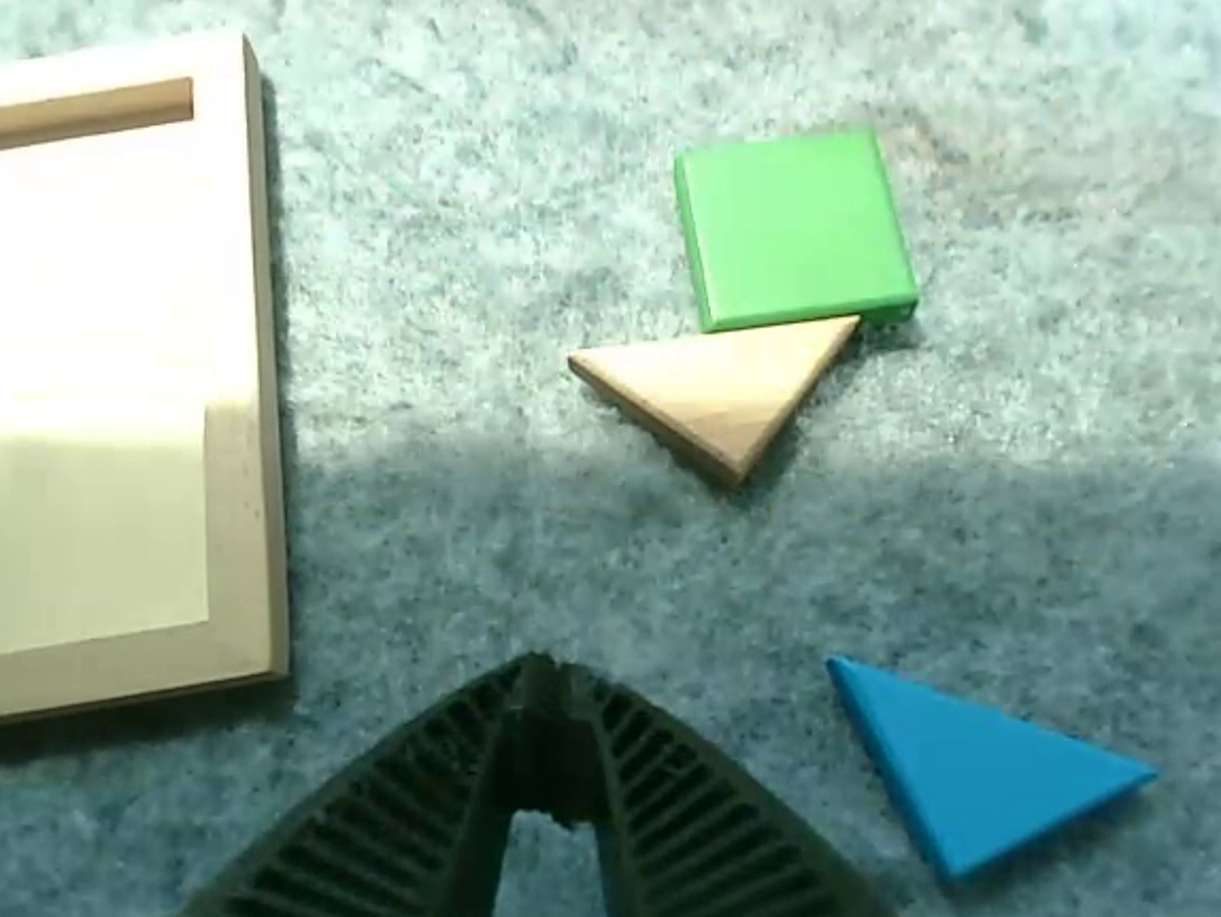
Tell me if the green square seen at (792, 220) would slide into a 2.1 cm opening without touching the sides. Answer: No.
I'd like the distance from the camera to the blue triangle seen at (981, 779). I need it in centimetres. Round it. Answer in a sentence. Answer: The blue triangle seen at (981, 779) is at a depth of 14 cm.
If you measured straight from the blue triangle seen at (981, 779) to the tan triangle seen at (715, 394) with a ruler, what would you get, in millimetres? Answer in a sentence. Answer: The vector from the blue triangle seen at (981, 779) to the tan triangle seen at (715, 394) has a length of 69 mm.
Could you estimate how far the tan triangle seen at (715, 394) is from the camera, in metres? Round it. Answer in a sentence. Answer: The tan triangle seen at (715, 394) is at a depth of 0.15 m.
